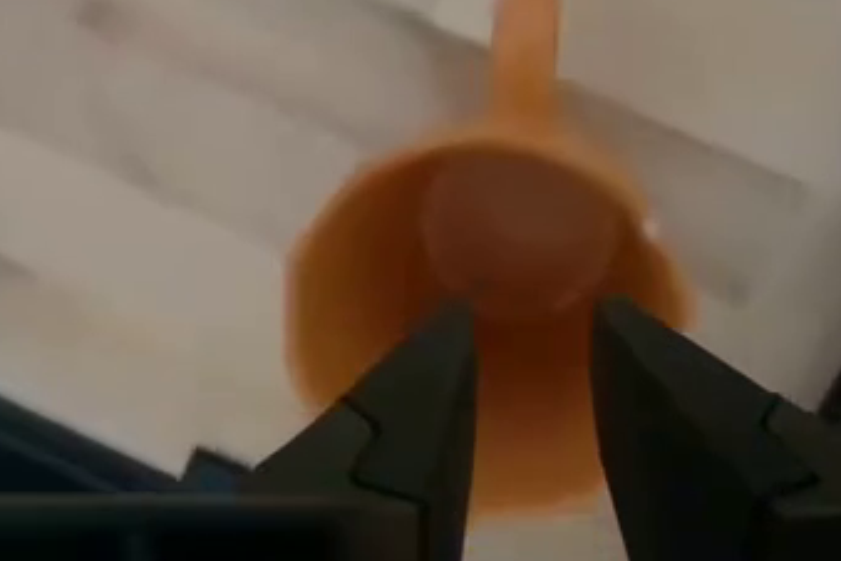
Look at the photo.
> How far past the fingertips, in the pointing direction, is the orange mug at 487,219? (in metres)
Approximately 0.143 metres.
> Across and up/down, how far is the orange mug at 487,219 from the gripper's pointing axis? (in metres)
Left: 0.004 metres, then down: 0.044 metres.
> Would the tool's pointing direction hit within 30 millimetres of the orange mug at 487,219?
No.
